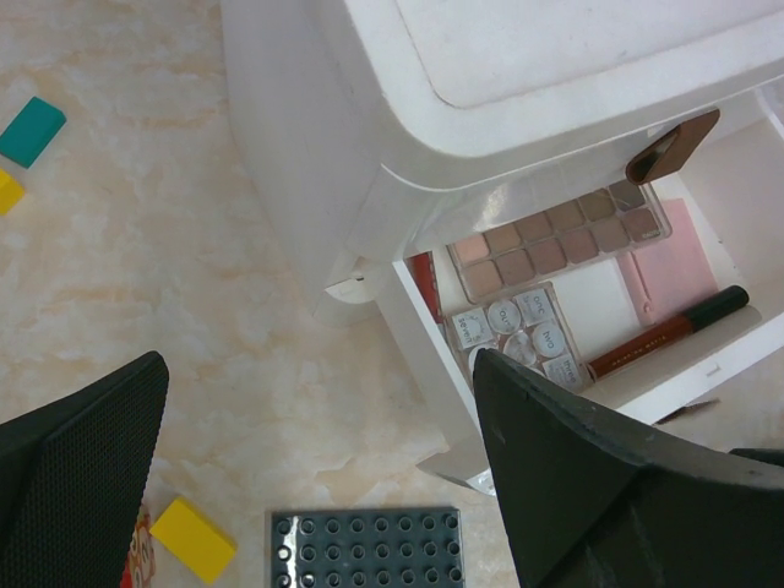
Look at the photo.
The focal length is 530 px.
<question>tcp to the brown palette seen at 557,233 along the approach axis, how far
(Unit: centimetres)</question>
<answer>15.1 cm.</answer>
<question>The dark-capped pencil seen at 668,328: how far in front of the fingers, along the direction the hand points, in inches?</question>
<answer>3.9 in.</answer>
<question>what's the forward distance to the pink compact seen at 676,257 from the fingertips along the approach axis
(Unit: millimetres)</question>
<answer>145 mm.</answer>
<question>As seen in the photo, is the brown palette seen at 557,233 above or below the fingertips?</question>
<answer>Above.</answer>
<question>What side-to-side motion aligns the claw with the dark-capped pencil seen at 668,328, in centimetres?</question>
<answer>Right: 20.0 cm.</answer>
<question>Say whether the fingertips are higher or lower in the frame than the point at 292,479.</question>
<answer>Higher.</answer>
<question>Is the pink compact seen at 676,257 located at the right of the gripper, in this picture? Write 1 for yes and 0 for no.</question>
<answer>1</answer>
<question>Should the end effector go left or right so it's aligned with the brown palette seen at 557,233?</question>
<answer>Right.</answer>
